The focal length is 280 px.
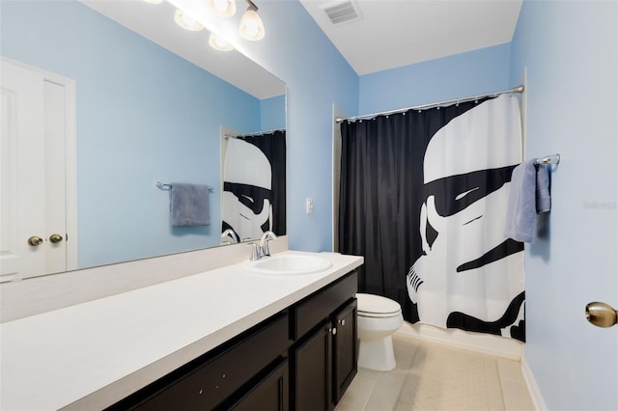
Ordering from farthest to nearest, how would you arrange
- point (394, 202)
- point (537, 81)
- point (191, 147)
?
point (394, 202)
point (537, 81)
point (191, 147)

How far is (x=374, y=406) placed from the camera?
1.59 m

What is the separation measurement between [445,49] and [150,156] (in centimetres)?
259

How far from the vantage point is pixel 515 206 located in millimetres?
1586

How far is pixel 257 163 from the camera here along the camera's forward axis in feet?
5.48

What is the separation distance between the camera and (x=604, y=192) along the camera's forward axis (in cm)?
88

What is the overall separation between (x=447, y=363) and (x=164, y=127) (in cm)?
235

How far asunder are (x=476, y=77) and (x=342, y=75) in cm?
119

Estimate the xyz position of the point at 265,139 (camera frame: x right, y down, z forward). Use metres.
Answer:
(-0.27, -0.41, 1.72)

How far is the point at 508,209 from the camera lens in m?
1.75

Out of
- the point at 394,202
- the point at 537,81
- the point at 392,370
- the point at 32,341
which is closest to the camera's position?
the point at 32,341

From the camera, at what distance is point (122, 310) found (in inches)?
32.8

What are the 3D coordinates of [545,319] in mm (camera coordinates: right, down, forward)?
(1262, 612, 1486)

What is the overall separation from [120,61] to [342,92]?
198 cm

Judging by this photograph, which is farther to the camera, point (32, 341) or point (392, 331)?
point (392, 331)

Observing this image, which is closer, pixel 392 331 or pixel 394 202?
pixel 392 331

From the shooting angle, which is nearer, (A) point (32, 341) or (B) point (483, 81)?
(A) point (32, 341)

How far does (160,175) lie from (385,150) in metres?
1.85

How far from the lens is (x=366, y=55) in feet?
8.46

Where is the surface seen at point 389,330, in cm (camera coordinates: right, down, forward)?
(53, 83, 184)

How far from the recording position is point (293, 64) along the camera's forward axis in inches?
75.9

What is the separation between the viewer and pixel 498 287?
6.74 ft

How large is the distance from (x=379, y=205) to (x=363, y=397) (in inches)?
55.6
